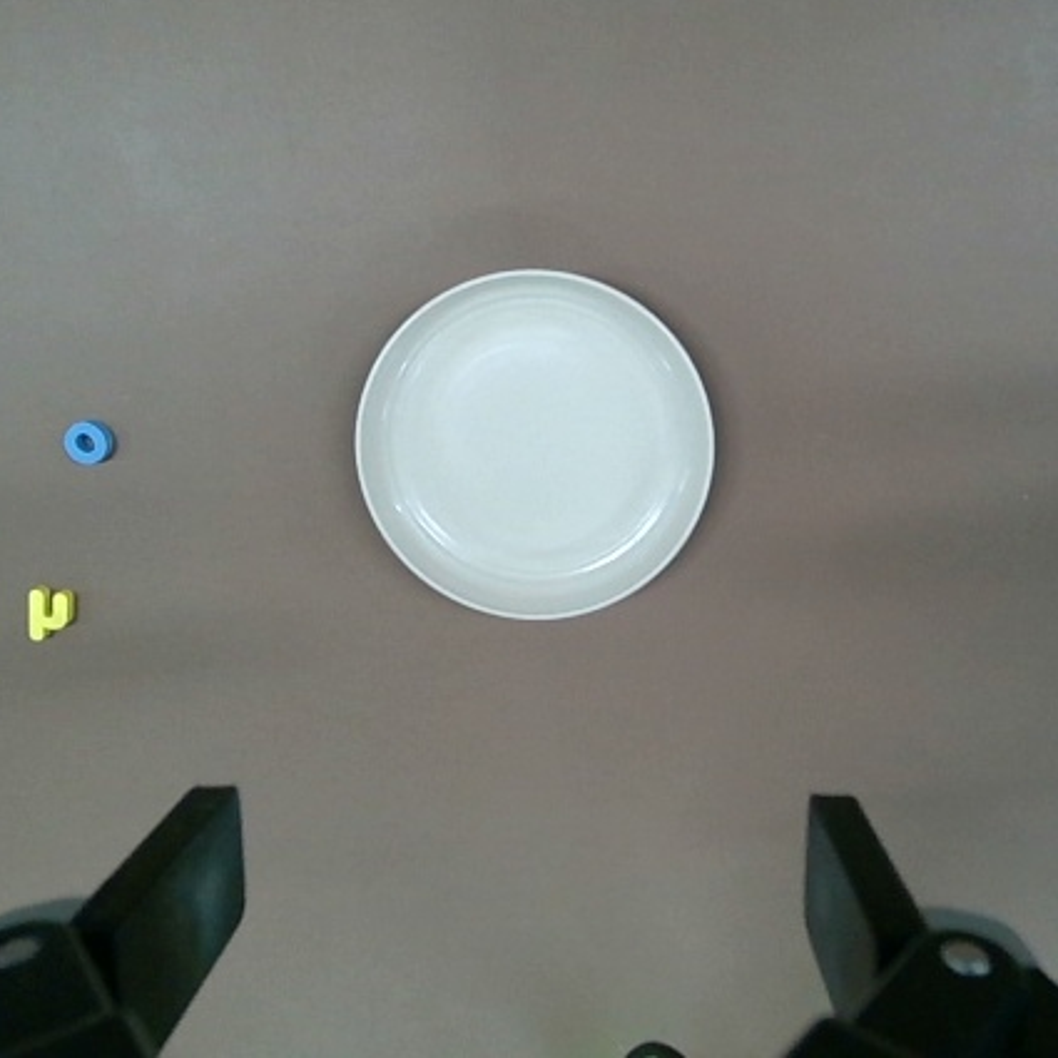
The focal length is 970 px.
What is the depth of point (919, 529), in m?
0.566
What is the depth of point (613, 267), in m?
0.535
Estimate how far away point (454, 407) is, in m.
0.548
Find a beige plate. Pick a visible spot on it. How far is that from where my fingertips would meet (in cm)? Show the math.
Where the fingertips would meet: pixel (532, 815), depth ≈ 16.4 cm
Beige plate: pixel (533, 444), depth ≈ 55.3 cm
Forward = object depth - fingertip depth = 55.3 - 16.4 = 38.9 cm
Right of the fingertips ≈ -2.5 cm
Down from the fingertips ≈ -7.1 cm
Distance = √(forward² + right² + down²) = √(38.9² + (-2.5)² + (-7.1)²) = 39.6 cm
